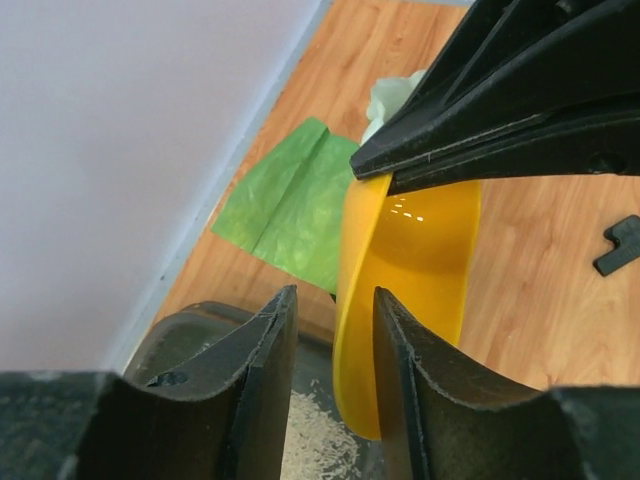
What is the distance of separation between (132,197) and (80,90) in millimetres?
146

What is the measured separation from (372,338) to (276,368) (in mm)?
51

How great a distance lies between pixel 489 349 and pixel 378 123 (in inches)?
11.28

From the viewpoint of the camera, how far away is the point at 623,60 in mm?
87

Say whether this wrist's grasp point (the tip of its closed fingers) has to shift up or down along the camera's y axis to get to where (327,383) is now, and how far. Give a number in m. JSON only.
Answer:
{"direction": "down", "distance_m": 0.151}

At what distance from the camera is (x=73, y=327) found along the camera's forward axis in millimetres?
559

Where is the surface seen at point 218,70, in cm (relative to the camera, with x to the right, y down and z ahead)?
(-14.7, -24.7, 63.7)

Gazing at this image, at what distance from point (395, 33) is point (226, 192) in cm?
37.5

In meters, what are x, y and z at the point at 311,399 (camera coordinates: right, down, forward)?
(-0.010, 0.189, 0.510)

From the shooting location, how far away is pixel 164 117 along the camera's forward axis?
0.580 m

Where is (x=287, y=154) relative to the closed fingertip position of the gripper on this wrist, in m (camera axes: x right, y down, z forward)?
(-0.031, -0.087, 0.200)

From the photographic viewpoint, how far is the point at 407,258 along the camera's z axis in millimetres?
184

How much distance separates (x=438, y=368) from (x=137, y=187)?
1.873 feet

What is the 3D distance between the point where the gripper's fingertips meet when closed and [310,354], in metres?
0.332

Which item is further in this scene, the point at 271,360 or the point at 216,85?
the point at 216,85

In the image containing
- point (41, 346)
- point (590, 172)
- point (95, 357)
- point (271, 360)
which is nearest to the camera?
point (271, 360)

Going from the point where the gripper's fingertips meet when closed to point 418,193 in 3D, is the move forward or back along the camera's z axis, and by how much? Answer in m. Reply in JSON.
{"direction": "forward", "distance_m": 0.036}

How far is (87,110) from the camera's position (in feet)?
1.603

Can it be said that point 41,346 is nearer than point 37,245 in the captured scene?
No

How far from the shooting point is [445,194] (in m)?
0.184

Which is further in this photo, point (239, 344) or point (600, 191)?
point (600, 191)

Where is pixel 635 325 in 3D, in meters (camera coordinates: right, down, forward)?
(0.338, 0.092, 0.444)

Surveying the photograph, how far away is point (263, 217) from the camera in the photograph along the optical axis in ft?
1.112

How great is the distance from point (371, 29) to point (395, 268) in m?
0.650

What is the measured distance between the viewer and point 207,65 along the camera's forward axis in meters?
0.616

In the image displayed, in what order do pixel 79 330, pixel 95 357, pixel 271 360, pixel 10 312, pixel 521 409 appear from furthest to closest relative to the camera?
1. pixel 95 357
2. pixel 79 330
3. pixel 10 312
4. pixel 271 360
5. pixel 521 409

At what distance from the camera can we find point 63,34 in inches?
17.41
